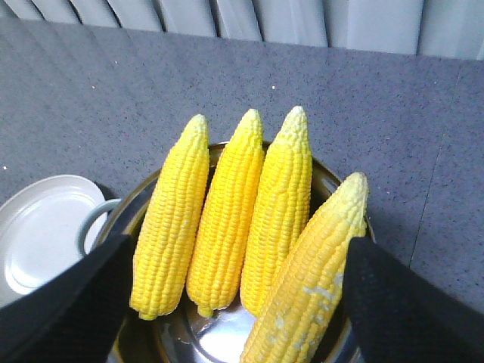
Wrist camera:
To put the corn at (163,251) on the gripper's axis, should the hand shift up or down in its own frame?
It's down.
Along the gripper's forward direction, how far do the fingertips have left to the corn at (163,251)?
About 176 mm along the axis.
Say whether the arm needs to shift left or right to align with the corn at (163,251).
I'd say left.
